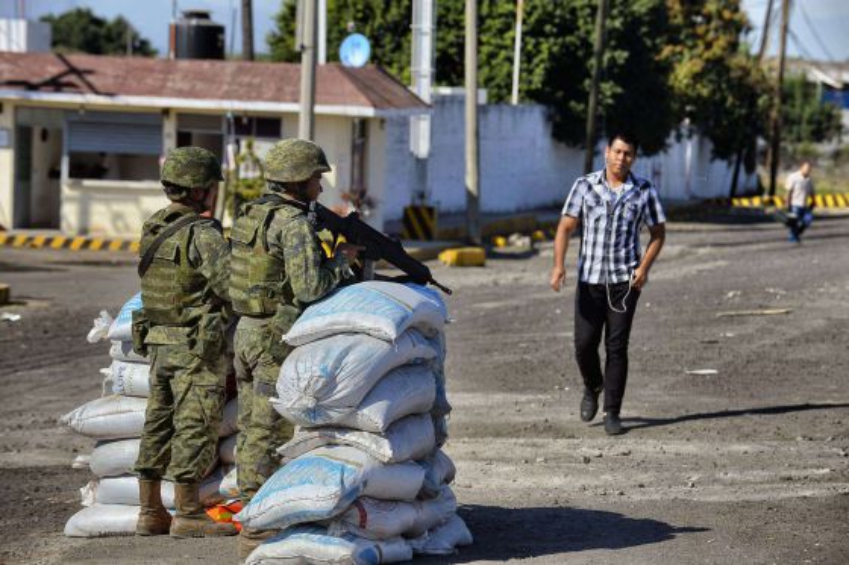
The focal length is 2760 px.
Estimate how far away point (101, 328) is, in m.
13.988
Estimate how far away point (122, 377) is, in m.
13.505
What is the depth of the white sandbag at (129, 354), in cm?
1354.3
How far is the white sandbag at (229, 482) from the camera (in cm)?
1308.8
